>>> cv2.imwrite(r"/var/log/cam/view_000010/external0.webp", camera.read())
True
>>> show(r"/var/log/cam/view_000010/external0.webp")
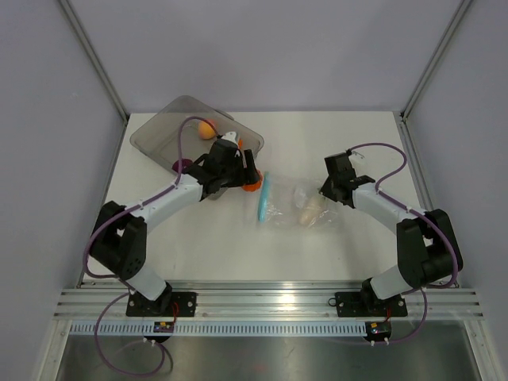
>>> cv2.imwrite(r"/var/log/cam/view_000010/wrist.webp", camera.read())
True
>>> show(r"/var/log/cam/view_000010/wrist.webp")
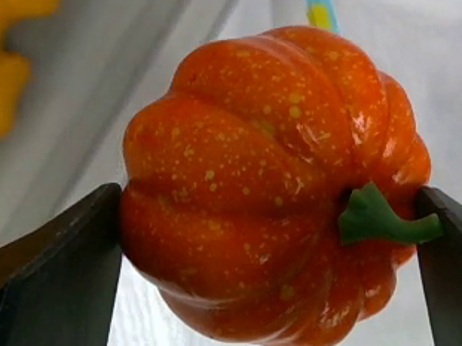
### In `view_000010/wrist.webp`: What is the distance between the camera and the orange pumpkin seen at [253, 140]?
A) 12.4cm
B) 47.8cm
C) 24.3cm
A

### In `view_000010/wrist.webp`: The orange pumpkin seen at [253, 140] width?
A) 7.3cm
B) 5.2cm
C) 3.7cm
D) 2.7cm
A

